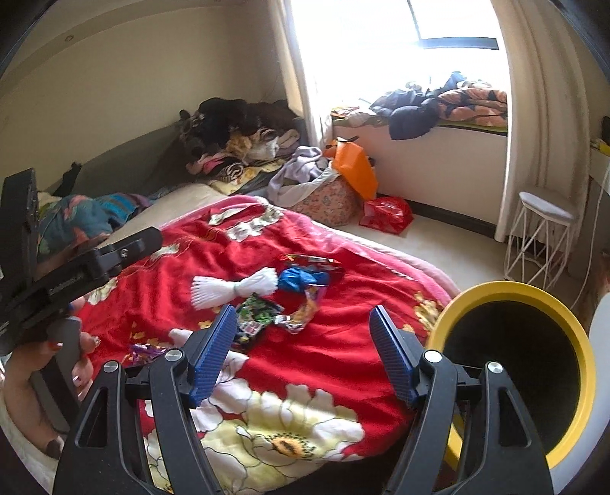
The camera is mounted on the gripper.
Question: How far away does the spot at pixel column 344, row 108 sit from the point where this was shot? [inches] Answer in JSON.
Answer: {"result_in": 67}

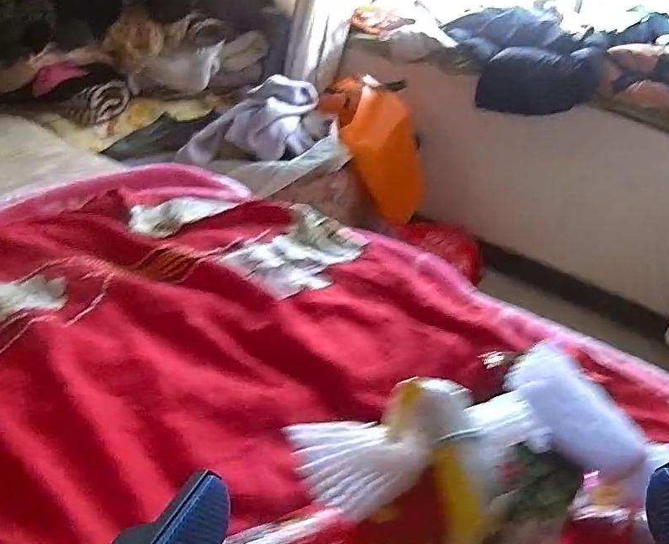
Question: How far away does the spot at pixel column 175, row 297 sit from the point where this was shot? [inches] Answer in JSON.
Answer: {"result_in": 16}

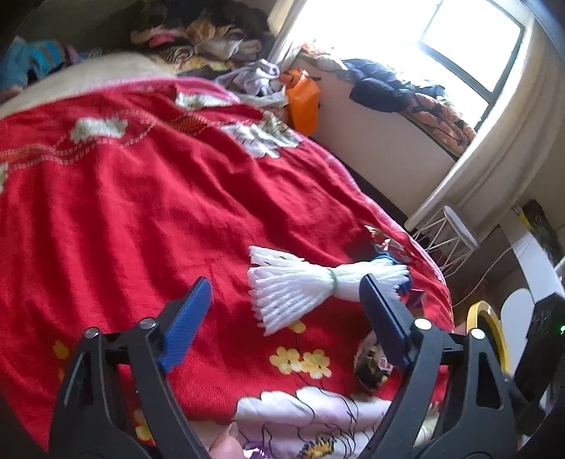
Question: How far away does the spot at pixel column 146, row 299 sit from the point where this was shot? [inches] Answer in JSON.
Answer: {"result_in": 4}

